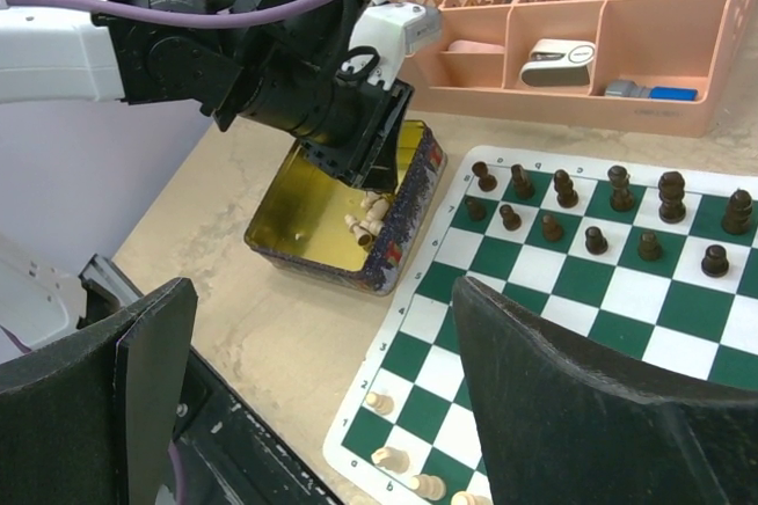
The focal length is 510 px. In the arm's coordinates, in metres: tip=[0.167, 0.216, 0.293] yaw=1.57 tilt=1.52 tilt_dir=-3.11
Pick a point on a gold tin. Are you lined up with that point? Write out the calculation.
Gold tin: pixel (296, 233)
Where the gripper would land if it went straight down: (543, 458)
Error right in the image ≈ -0.213 m
Error up in the image ≈ 0.268 m
Image right, in the arm's axes = (cos(yaw), sin(yaw)) = (cos(1.57), sin(1.57)) = (0.001, 1.000)
Image up, in the arm's axes = (-sin(yaw), cos(yaw)) = (-1.000, 0.001)
Move = error right · image right + error up · image up = -0.213 · (0.001, 1.000) + 0.268 · (-1.000, 0.001) = (-0.268, -0.213) m
Target = tip + move = (0.167, 0.216) + (-0.268, -0.213) = (-0.101, 0.003) m
Distance to move = √((-0.268)² + (-0.213)²) = 0.342 m
Lined up (within 0.02 m)? 0.342 ≥ 0.02, so no
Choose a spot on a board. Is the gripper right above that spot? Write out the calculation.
Board: pixel (702, 326)
Where the gripper would land if it went straight down: (543, 458)
Error right in the image ≈ 0.122 m
Error up in the image ≈ 0.069 m
Image right, in the arm's axes = (cos(yaw), sin(yaw)) = (cos(1.57), sin(1.57)) = (0.001, 1.000)
Image up, in the arm's axes = (-sin(yaw), cos(yaw)) = (-1.000, 0.001)
Move = error right · image right + error up · image up = 0.122 · (0.001, 1.000) + 0.069 · (-1.000, 0.001) = (-0.069, 0.122) m
Target = tip + move = (0.167, 0.216) + (-0.069, 0.122) = (0.098, 0.338) m
Distance to move = √((-0.069)² + 0.122²) = 0.140 m
Lined up (within 0.02 m)? 0.140 ≥ 0.02, so no
